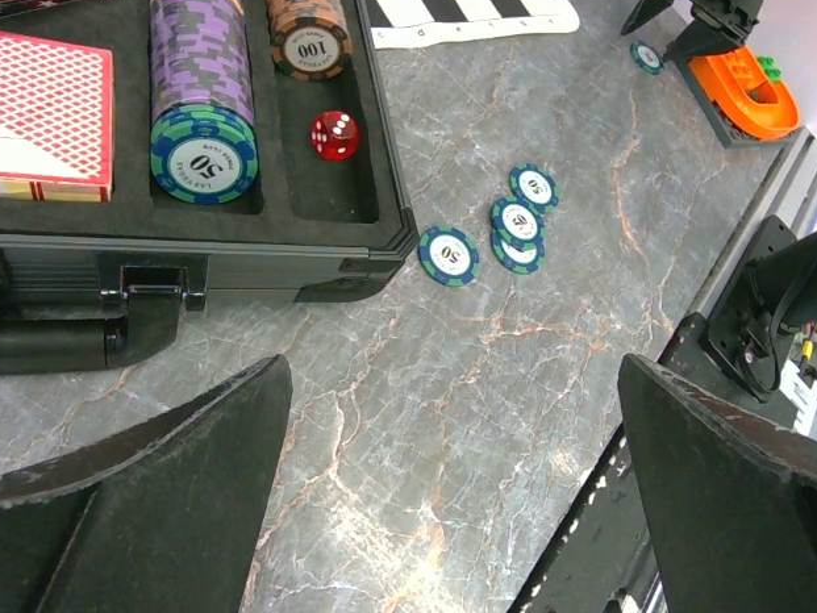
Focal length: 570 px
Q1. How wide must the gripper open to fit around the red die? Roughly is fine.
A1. 2 cm

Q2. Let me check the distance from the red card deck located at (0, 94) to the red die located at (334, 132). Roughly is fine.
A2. 13 cm

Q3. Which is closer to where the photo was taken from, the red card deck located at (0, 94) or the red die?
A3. the red card deck

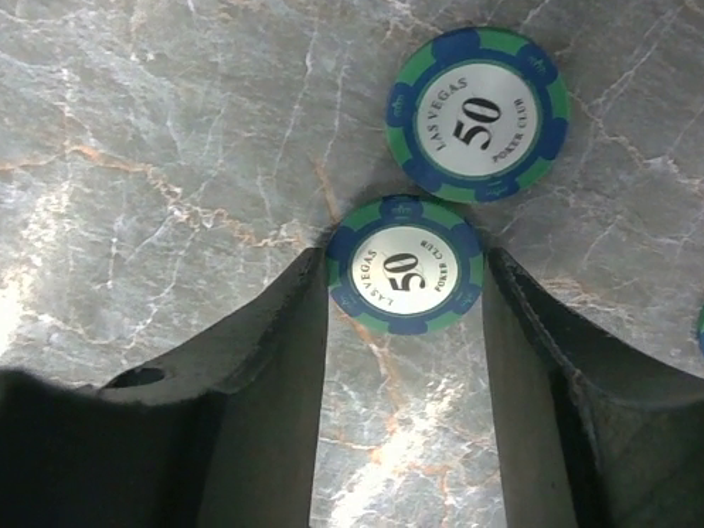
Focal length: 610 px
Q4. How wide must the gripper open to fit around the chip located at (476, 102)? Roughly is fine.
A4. 4 cm

